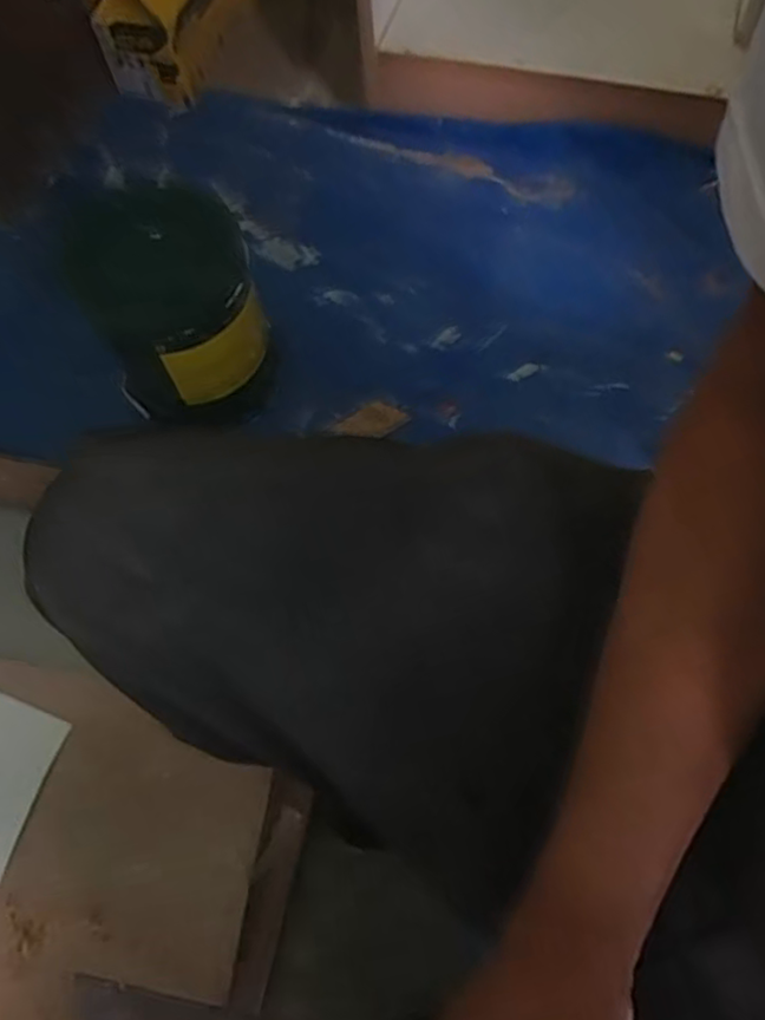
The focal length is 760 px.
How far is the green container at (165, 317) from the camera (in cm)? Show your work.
Endpoints: (165, 183), (165, 422)
Actual size ≈ 25.2 cm
Apparent size = 422 − 183 = 239 px
Depth = focal length × actual size / apparent size = 760 × 25.2 / 239 = 80.1 cm
